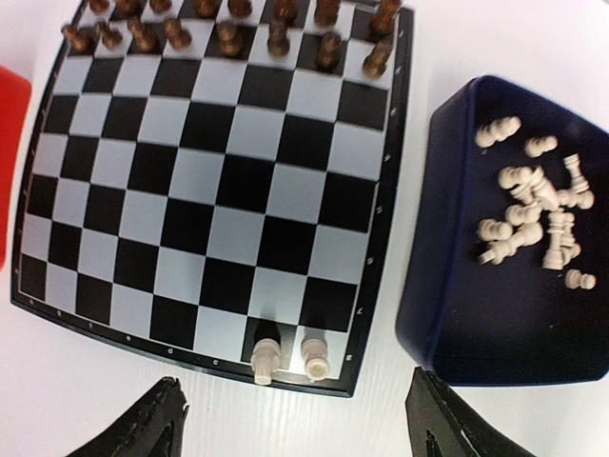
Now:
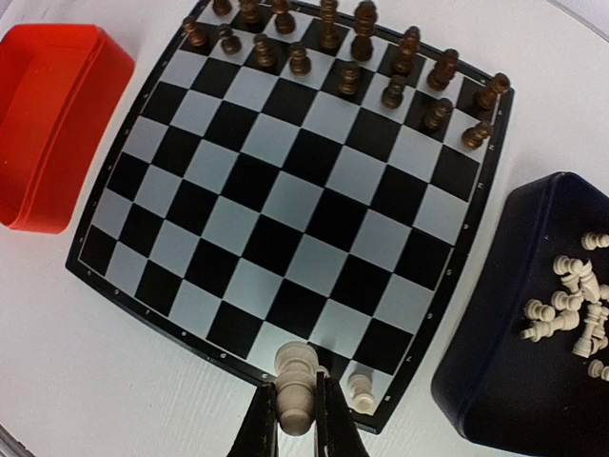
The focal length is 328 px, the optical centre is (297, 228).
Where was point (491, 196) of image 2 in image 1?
[409, 120]
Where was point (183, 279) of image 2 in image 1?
[113, 283]
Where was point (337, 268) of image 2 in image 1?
[257, 233]
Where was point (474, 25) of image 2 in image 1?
out of view
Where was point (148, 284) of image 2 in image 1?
[84, 297]
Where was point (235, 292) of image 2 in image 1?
[163, 283]
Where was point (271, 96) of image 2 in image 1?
[157, 77]
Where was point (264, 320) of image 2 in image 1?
[198, 305]
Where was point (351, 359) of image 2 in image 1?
[297, 325]
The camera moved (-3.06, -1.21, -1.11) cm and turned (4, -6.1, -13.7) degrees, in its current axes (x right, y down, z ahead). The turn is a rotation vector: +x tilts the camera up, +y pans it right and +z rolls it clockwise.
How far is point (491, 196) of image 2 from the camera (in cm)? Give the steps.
Same point in image 1: (409, 120)
Lens distortion: too large to triangulate
Depth by eye: about 21.7 cm
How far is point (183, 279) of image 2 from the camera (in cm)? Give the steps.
Same point in image 1: (113, 283)
Lens distortion: too large to triangulate
Depth by eye: about 21.6 cm
